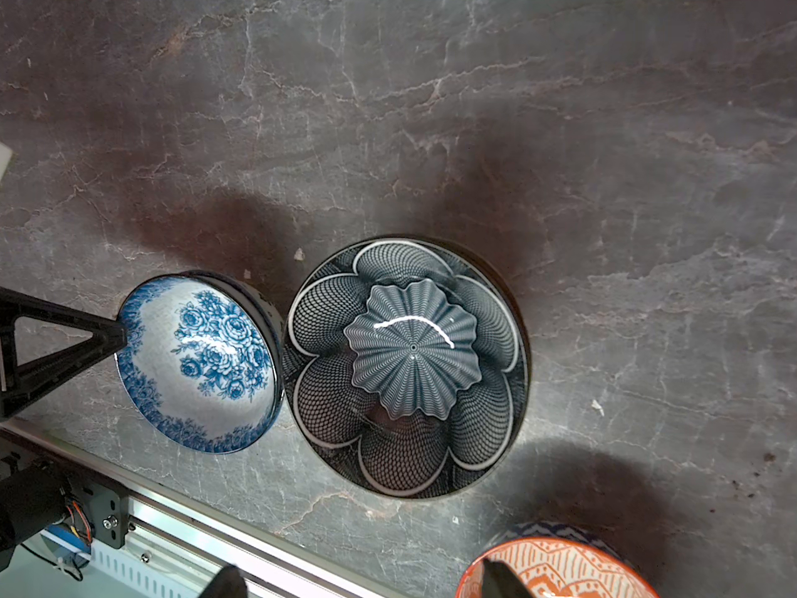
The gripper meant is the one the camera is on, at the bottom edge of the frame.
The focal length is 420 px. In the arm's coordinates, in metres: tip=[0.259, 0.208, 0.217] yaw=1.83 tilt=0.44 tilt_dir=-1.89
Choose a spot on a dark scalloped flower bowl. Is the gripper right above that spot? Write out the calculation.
Dark scalloped flower bowl: pixel (405, 365)
Going straight down, the gripper lands at: (457, 395)
Offset right in the picture ≈ -0.030 m
Offset up in the picture ≈ 0.011 m
Picture right, in the arm's axes = (cos(yaw), sin(yaw)) = (cos(1.83), sin(1.83)) = (-0.256, 0.967)
Picture up, in the arm's axes = (-sin(yaw), cos(yaw)) = (-0.967, -0.256)
Move = offset right * picture right + offset up * picture up = -0.030 * (-0.256, 0.967) + 0.011 * (-0.967, -0.256) = (-0.003, -0.032) m
Goal = tip + move = (0.259, 0.208) + (-0.003, -0.032) = (0.256, 0.176) m
Distance to move = sqrt((-0.003)^2 + (-0.032)^2) = 0.032 m
Lined up (within 0.02 m)? 0.032 >= 0.02, so no
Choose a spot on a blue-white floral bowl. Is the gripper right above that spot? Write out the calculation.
Blue-white floral bowl: pixel (195, 363)
Going straight down, the gripper lands at: (457, 395)
Offset right in the picture ≈ -0.183 m
Offset up in the picture ≈ -0.005 m, after correcting for the viewing angle (in raw pixels, the point is above the landing spot)
Picture right, in the arm's axes = (cos(yaw), sin(yaw)) = (cos(1.83), sin(1.83)) = (-0.256, 0.967)
Picture up, in the arm's axes = (-sin(yaw), cos(yaw)) = (-0.967, -0.256)
Move = offset right * picture right + offset up * picture up = -0.183 * (-0.256, 0.967) + (-0.005) * (-0.967, -0.256) = (0.052, -0.176) m
Goal = tip + move = (0.259, 0.208) + (0.052, -0.176) = (0.311, 0.032) m
Distance to move = sqrt(0.052^2 + (-0.176)^2) = 0.184 m
Lined up (within 0.02 m)? 0.184 >= 0.02, so no
